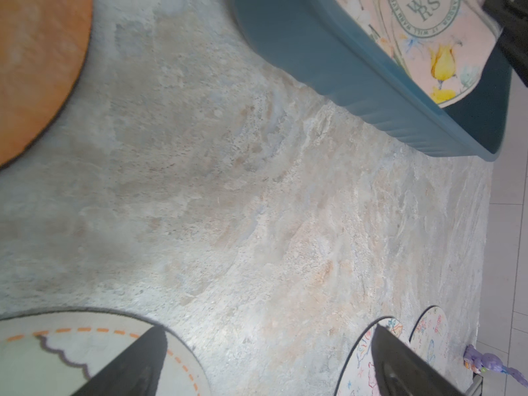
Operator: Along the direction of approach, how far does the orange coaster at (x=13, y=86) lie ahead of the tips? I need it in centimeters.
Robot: 4 centimeters
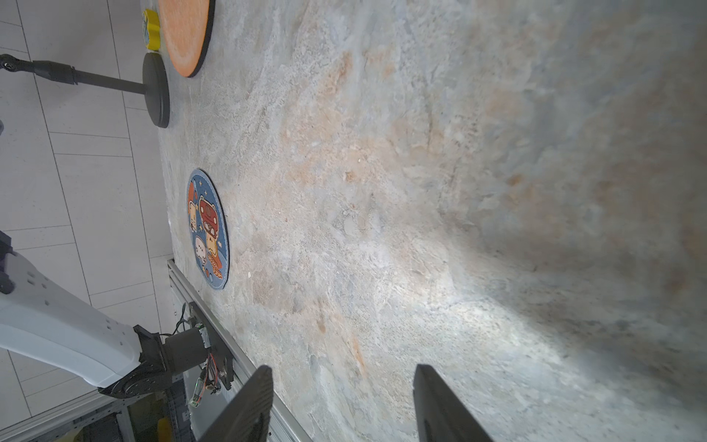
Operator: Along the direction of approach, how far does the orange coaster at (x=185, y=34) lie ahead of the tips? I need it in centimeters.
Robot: 34 centimeters
